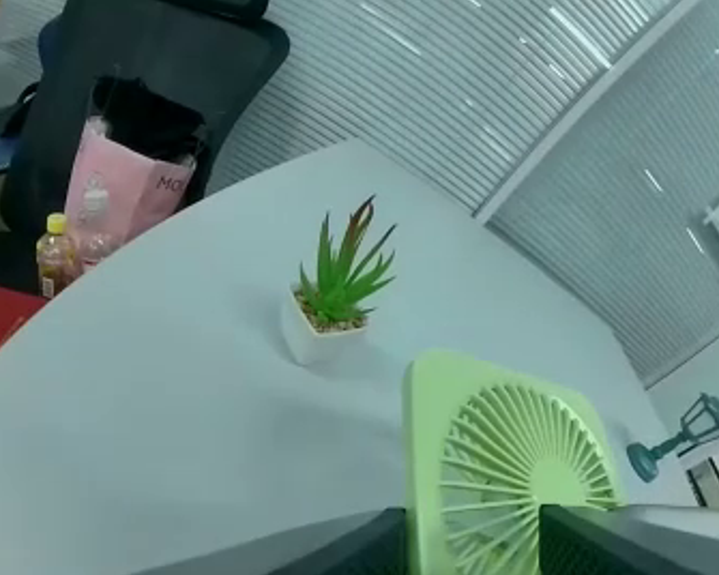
<question>Let me know whether point 456,305 is farther from the camera than 20 cm.
a) Yes
b) No</question>
<answer>a)</answer>
<question>Estimate depth: the fan @ 507,518.
a) 1.5 cm
b) 8.0 cm
c) 4.6 cm
d) 2.7 cm</question>
<answer>b)</answer>
<question>How far is point 458,509 from where the picture was taken?
a) 3.0 cm
b) 1.8 cm
c) 8.2 cm
d) 4.9 cm</question>
<answer>c)</answer>
<question>Does the gap between the lens and point 269,213 exceed 90 cm?
a) Yes
b) No</question>
<answer>b)</answer>
<question>How far does point 202,481 lie from the point of view of this shot?
a) 25.2 cm
b) 10.4 cm
c) 16.2 cm</question>
<answer>c)</answer>
